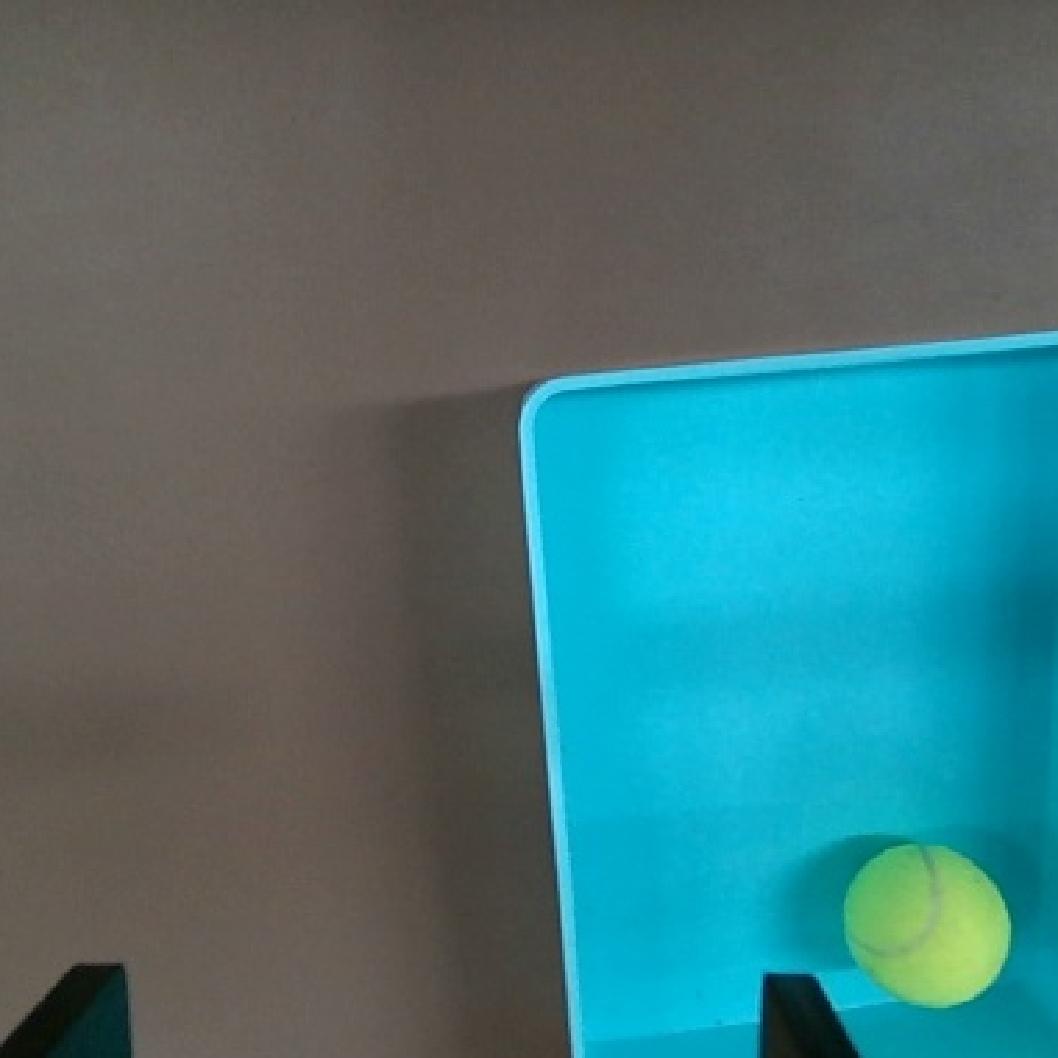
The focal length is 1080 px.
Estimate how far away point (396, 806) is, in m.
0.449
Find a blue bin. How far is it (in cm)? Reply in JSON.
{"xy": [928, 594], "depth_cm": 44.8}
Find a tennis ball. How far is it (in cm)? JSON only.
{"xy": [928, 928], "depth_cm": 42.7}
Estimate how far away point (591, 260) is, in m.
0.398
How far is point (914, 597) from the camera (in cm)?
44.7
